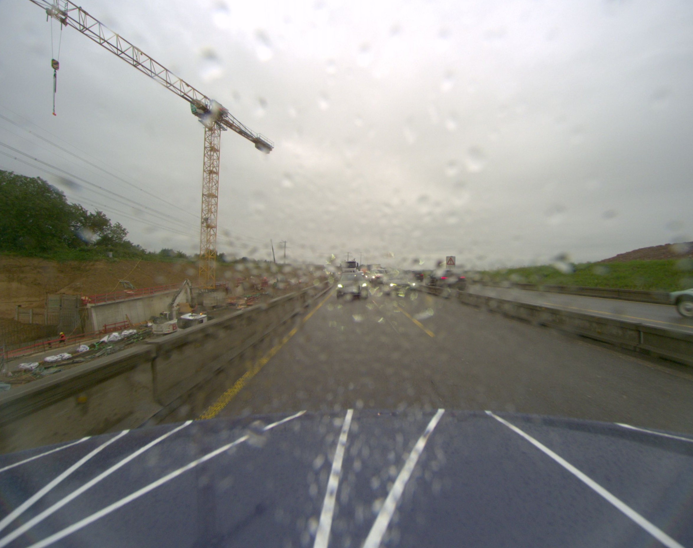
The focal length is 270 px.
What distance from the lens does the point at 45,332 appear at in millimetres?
35411

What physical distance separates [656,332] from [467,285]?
10.0m

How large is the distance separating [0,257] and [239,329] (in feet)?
214

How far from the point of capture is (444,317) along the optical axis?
906 cm

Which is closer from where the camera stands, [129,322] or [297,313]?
[297,313]

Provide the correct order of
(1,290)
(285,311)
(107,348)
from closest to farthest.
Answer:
(285,311) < (107,348) < (1,290)

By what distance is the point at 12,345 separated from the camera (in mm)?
29302

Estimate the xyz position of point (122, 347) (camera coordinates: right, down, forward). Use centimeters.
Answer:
(-2344, 771, 2859)

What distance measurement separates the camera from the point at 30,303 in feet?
131

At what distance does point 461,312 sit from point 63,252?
2677 inches

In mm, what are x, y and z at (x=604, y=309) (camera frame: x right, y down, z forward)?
(9920, 1351, 10131)

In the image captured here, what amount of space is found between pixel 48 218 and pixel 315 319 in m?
66.7

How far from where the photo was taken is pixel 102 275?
45.3m

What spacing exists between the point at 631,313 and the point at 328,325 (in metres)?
10.6

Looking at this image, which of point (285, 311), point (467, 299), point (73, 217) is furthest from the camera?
point (73, 217)

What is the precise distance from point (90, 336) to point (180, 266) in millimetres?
37291

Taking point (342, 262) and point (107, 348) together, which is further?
point (342, 262)

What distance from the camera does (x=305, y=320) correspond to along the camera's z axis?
9332mm

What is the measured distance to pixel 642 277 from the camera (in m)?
18.0

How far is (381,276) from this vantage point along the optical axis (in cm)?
3312

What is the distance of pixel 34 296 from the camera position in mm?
41739

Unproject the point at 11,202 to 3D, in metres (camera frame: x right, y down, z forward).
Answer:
(-52.93, -11.27, 43.61)

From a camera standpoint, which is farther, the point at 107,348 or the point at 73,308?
the point at 73,308
